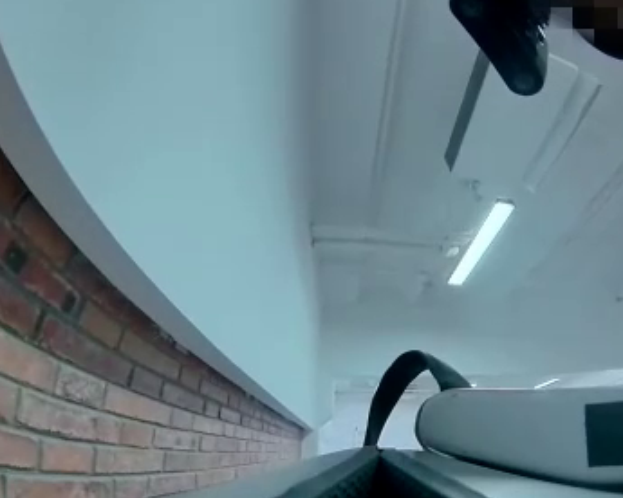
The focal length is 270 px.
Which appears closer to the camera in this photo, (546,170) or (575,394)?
(575,394)

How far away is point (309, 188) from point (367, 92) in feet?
2.45

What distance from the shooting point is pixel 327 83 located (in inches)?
67.23

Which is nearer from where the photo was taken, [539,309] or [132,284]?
[132,284]

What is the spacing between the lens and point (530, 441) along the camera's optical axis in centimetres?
4.6

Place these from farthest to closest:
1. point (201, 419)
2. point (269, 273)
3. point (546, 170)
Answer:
point (546, 170)
point (269, 273)
point (201, 419)

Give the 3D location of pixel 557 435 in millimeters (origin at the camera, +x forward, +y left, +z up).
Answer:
(42, -64, -47)

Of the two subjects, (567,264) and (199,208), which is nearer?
(199,208)

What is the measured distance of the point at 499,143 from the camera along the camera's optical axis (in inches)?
57.11

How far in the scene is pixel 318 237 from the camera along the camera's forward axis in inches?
91.28

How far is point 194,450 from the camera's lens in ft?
2.14

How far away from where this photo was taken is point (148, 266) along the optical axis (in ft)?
1.33

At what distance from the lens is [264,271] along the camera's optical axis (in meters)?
1.04

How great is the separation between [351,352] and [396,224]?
1656 mm

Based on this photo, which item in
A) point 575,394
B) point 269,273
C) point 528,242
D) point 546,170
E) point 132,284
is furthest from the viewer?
point 528,242

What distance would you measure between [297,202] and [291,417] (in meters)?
1.46

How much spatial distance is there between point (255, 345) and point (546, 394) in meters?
0.93

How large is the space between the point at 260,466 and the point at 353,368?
6.723 feet

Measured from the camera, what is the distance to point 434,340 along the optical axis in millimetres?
3046

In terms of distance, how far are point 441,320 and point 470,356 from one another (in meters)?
0.62

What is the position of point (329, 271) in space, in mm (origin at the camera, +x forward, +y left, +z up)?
(3109, -199, -250)

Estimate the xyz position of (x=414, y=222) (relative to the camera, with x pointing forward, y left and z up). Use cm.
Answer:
(254.0, -97.1, 28.2)

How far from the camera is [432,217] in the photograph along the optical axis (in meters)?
2.46
